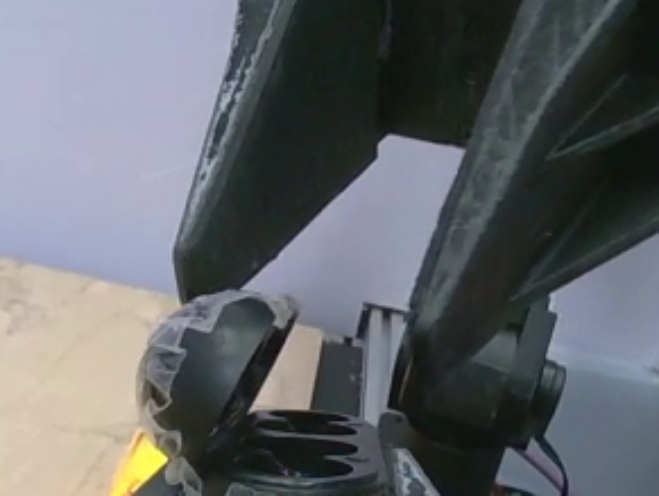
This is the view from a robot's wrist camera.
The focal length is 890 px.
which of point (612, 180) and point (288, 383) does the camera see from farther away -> point (288, 383)
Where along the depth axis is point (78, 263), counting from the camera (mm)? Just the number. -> 804
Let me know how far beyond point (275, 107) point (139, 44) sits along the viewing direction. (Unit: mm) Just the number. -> 591
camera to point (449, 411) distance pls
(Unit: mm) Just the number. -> 457
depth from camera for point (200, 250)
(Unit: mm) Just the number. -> 139
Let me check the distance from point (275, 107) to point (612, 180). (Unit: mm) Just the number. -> 67
